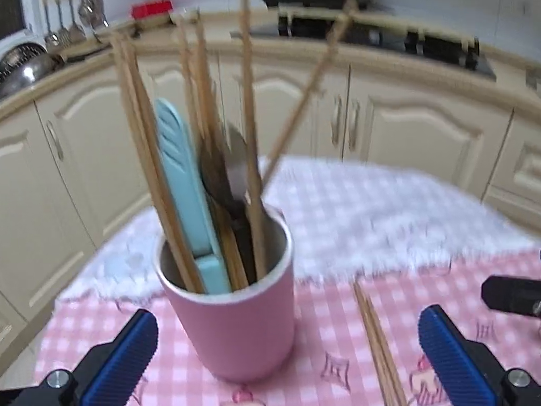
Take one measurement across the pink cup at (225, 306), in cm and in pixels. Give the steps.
Physical size ≈ 6.9 cm
Opposite edges: (178, 317), (293, 291)
Apparent size = √((293 − 178)² + (317 − 291)²) = 118 px
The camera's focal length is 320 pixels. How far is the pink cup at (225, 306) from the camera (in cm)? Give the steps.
Depth = focal length × physical size / apparent size = 320 × 6.9 / 118 = 18.7 cm
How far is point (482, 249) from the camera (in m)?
0.311
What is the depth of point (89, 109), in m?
0.902
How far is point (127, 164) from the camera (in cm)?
115.8
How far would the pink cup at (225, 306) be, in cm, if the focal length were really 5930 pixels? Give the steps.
Depth = focal length × physical size / apparent size = 5930 × 6.9 / 118 = 346.8 cm
